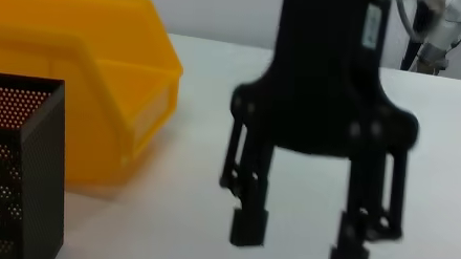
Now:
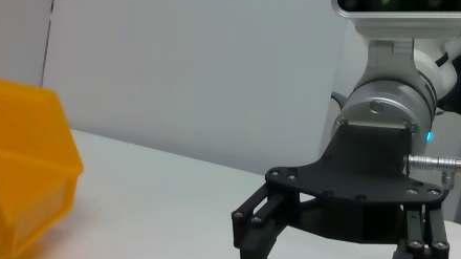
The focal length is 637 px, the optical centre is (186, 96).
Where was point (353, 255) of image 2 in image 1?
[453, 134]
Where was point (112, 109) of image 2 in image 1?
[194, 8]
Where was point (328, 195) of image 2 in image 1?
moved
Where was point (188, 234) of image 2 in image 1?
hidden
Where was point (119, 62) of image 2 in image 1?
out of view
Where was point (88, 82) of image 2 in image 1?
out of view
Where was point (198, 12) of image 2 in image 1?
out of view
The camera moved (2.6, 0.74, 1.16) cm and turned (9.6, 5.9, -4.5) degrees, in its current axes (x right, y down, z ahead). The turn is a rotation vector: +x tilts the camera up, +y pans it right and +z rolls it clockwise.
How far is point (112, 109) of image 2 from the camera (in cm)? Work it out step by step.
Same point in image 1: (194, 8)
Lens distortion: small
Without the rotation = (194, 8) rotated by (-9.6, -5.9, 4.5) degrees = (131, 113)
Disparity in x = 131 − 112 = 19 px
Pixels from centre = 131 − 186 = -55 px
Depth = (focal length × move right − pixels from centre × move ahead) ÷ disparity = (637 × 2.6 − (-55) × 1.16) ÷ 19 = (1656.2 − (-63.8)) ÷ 19 = 1720 ÷ 19 = 90.5 cm
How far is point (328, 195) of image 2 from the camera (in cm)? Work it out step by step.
Same point in image 1: it moved, so can't triangulate
Depth by eye ≈ 35.2 cm
